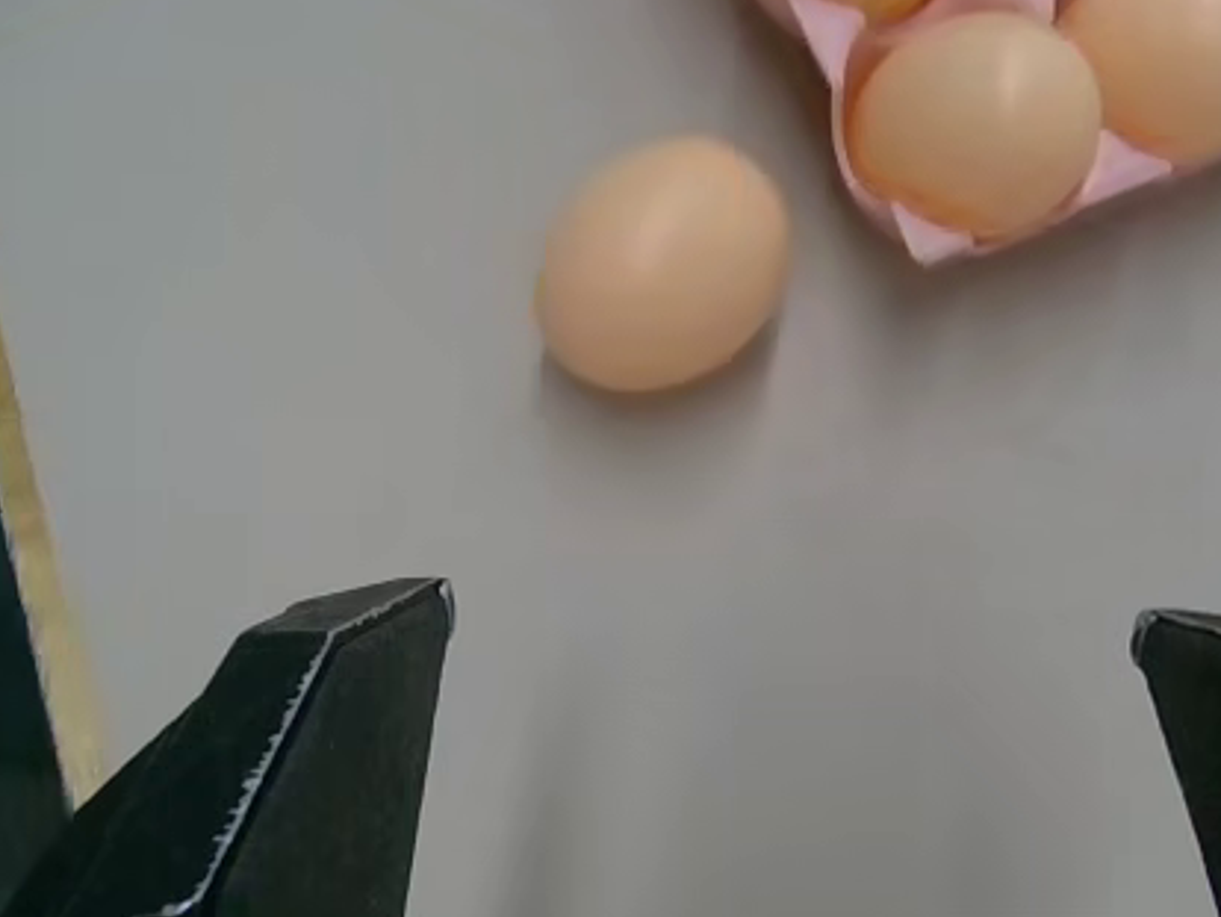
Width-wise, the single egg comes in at 5.0 cm.
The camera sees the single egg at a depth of 19.1 cm.
